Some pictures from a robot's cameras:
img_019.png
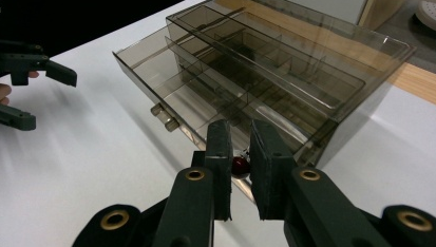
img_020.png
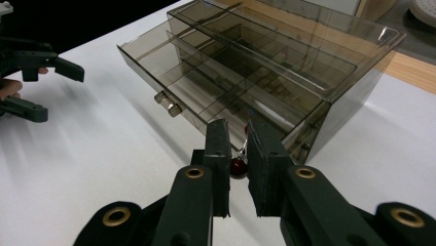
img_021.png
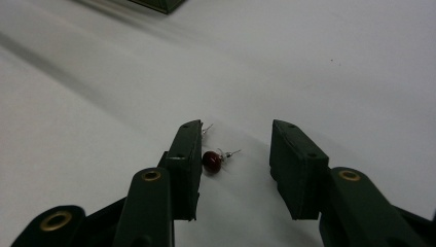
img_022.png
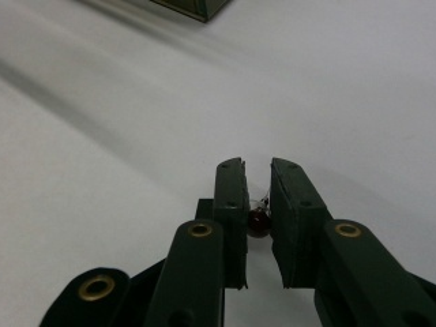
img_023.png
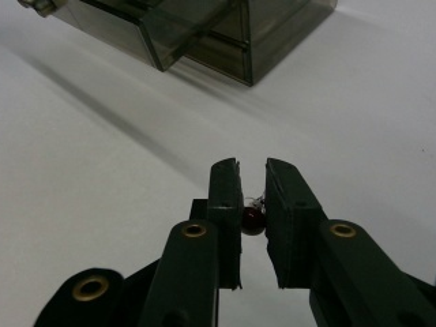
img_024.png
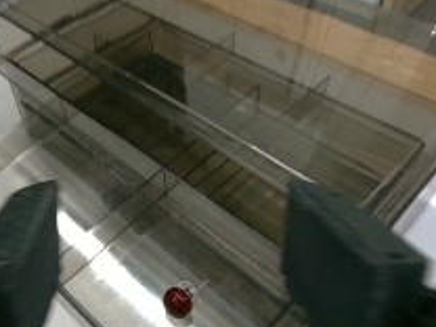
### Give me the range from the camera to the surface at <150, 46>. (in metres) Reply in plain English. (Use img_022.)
The distance between the lens and the surface at <150, 46> is 0.174 m.

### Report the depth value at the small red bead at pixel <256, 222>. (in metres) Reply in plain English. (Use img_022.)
The small red bead at pixel <256, 222> sits 0.090 m from the camera.

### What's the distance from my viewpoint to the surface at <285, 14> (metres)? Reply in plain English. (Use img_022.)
The range from the camera to the surface at <285, 14> is 0.174 m.

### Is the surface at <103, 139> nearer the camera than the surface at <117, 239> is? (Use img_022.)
Nope

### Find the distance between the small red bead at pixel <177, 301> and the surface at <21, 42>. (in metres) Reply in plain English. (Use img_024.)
The vector from the small red bead at pixel <177, 301> to the surface at <21, 42> has a length of 0.176 m.

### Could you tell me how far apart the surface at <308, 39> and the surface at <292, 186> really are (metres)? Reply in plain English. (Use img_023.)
From the surface at <308, 39> to the surface at <292, 186> it is 0.236 m.

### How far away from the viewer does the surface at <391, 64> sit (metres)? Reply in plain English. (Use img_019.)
The camera is separated from the surface at <391, 64> by 0.198 m.

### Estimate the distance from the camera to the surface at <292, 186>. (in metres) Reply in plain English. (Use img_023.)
The range from the camera to the surface at <292, 186> is 0.076 m.

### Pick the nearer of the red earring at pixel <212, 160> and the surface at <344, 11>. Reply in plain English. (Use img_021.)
Between the red earring at pixel <212, 160> and the surface at <344, 11>, the one that comes first in depth is the red earring at pixel <212, 160>.

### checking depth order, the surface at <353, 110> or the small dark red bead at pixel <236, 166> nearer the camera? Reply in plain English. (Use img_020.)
Of the surface at <353, 110> and the small dark red bead at pixel <236, 166>, the shallower in depth is the small dark red bead at pixel <236, 166>.

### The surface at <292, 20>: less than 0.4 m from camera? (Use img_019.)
Yep

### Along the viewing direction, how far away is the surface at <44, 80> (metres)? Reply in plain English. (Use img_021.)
Looking through the camera, the surface at <44, 80> is about 0.158 m away.

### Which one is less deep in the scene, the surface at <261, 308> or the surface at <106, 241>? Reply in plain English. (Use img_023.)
Between the surface at <106, 241> and the surface at <261, 308>, the nearer to the camera turns out to be the surface at <261, 308>.

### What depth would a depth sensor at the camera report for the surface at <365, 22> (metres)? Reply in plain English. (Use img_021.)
The estimated depth of the surface at <365, 22> from the camera is 0.164 m.

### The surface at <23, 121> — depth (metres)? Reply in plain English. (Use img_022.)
The distance from the camera to the surface at <23, 121> comes out to 0.158 m.

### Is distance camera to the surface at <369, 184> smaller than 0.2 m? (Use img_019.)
Nope

